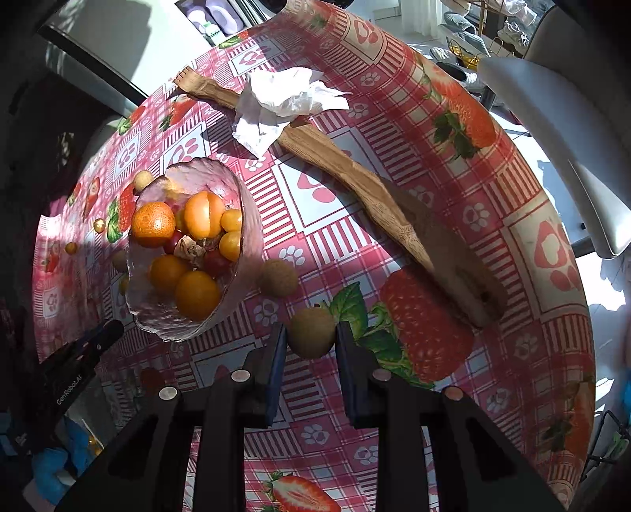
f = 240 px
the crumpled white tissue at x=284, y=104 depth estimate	6in
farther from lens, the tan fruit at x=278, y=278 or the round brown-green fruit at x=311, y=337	the tan fruit
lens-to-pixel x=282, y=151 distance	7in
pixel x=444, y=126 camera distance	5in
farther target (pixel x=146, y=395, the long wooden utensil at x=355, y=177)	pixel x=146, y=395
